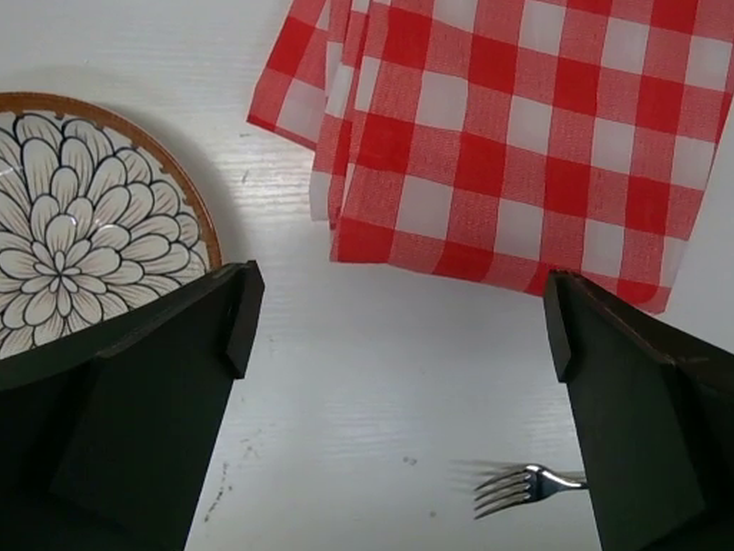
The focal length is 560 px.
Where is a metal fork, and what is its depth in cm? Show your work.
Location: (518, 484)
Edge pixels: (522, 465), (532, 503)
Span in the image = √((532 - 522)² + (503 - 465)²) = 39 px
Actual span ≈ 2.7 cm
Depth = focal length × actual span / span in the image = 560 × 2.7 / 39 = 38.8 cm
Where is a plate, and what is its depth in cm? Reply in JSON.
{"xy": [86, 222], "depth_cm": 32.9}
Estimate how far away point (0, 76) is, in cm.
32.7
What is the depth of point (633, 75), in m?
0.351
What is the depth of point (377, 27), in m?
0.322
